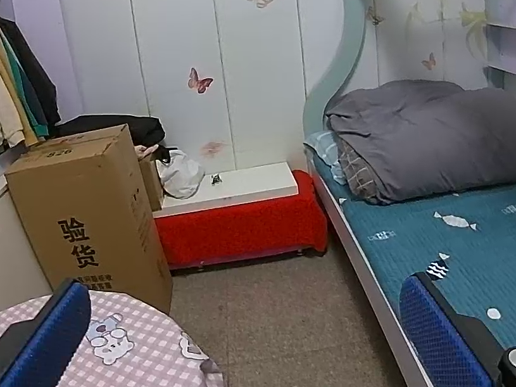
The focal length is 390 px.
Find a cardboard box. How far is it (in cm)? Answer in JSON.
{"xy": [149, 171], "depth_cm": 171.7}
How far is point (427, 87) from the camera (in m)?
1.801
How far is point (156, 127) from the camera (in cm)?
182.8
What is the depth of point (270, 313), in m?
1.598
